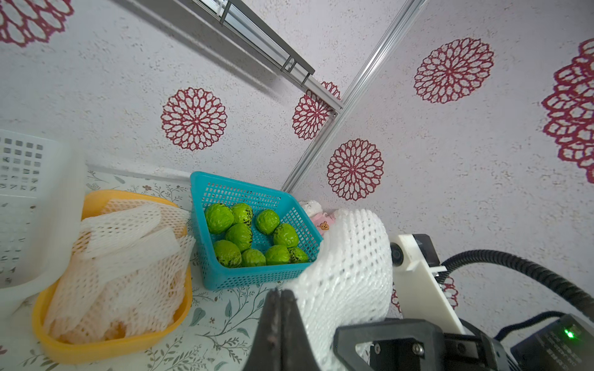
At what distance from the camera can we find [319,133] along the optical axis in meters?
0.822

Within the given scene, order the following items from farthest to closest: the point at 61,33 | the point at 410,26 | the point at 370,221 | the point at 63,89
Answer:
the point at 410,26 > the point at 63,89 > the point at 61,33 > the point at 370,221

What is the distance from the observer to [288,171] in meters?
0.876

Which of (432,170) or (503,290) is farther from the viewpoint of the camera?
(432,170)

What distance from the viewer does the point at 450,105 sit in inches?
21.77

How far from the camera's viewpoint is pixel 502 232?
0.457 meters

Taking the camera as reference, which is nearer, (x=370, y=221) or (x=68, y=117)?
(x=370, y=221)

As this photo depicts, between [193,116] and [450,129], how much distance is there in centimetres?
68.1

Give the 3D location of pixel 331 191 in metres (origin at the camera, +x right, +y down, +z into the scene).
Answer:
(0.183, 0.029, 0.776)

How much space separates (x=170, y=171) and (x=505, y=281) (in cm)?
85.1

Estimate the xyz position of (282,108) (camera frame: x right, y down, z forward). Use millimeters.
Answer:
(-1, -229, 671)

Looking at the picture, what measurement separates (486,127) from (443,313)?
535mm

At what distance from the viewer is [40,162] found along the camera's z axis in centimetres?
33.7

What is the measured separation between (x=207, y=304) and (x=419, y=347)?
0.350m

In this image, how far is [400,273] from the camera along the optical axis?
20.6 cm

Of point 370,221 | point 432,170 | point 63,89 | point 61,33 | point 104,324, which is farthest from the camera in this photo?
point 432,170

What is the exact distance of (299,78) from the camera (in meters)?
0.541

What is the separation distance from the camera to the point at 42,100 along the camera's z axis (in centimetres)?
39.3

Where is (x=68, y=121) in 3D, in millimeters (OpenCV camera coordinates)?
(-443, -121, 430)

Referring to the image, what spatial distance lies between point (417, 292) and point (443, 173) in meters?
0.478

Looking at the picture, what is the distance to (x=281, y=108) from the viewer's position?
66.9cm

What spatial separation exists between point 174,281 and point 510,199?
2.254ft

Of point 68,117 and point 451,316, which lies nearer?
point 451,316
